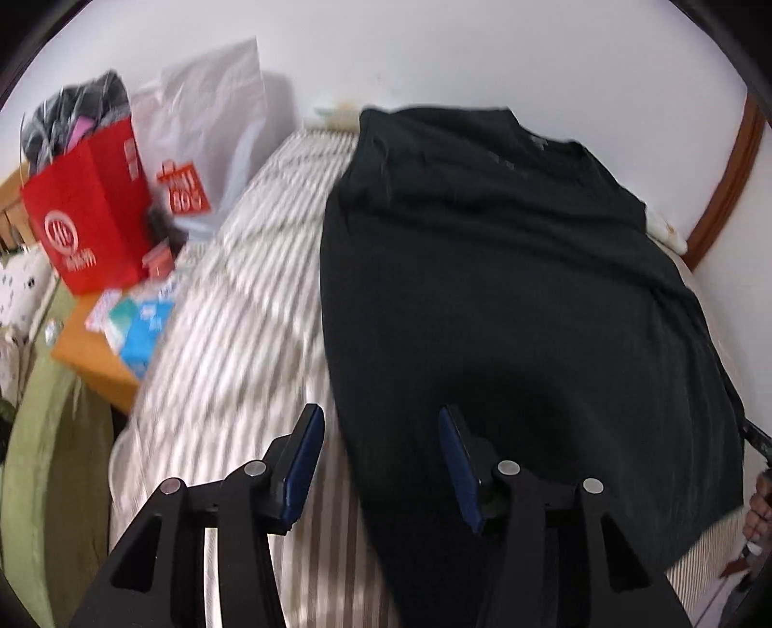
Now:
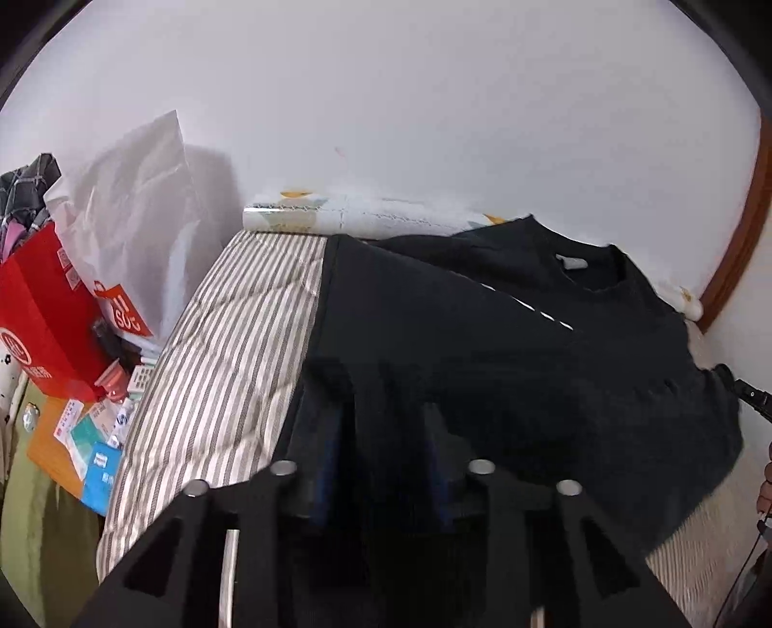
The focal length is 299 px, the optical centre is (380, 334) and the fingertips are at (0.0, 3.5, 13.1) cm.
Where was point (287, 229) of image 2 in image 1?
[339, 127]
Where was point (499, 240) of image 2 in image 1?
[483, 117]
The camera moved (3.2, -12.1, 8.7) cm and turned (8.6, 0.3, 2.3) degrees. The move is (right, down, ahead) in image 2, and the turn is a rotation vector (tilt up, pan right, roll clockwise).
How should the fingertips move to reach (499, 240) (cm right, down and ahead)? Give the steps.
Same point in image 1: (483, 117)
Lens distortion: too large to triangulate
Depth: about 29.7 cm
Right of the camera: about 13.0 cm
Down from the camera: about -10.3 cm
From the fingertips = (right, down, depth) - fingertips = (13.0, -10.3, 29.7) - (0.0, 3.5, 13.1) = (13.0, -13.8, 16.6) cm
If I closed now, would that point be between the fingertips? no
